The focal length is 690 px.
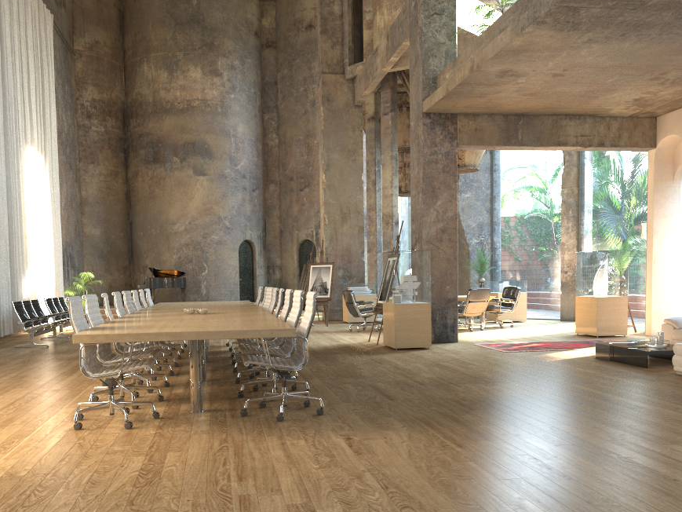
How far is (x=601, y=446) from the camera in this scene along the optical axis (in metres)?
4.43

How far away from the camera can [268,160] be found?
26758mm

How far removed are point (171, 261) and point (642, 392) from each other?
19.8 metres

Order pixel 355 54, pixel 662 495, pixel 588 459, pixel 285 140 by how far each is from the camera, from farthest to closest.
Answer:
1. pixel 285 140
2. pixel 355 54
3. pixel 588 459
4. pixel 662 495

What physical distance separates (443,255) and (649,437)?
23.7 ft

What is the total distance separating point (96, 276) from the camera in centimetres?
2401

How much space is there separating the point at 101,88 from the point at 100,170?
9.37ft

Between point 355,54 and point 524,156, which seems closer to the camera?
point 355,54

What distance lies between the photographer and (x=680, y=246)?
32.3 metres

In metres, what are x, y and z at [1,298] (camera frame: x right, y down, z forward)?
(-6.95, 0.86, 13.95)

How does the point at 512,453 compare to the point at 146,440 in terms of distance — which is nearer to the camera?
the point at 512,453

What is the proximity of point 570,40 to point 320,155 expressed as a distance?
36.0 feet

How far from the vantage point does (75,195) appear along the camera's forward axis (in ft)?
75.4

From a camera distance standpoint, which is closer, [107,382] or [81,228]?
[107,382]

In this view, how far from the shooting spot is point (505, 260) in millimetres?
35461

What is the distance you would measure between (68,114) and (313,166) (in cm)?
838

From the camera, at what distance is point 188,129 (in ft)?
79.9

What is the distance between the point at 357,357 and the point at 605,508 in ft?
21.7

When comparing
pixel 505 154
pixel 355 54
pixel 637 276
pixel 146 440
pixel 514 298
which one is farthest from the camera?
pixel 505 154

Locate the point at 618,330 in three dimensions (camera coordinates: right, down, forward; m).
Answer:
(4.93, 1.34, 12.33)

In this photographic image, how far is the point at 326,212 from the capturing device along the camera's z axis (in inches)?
730

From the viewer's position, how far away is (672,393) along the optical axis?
6.43 m

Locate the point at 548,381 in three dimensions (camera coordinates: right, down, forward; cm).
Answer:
(220, 133, 727)
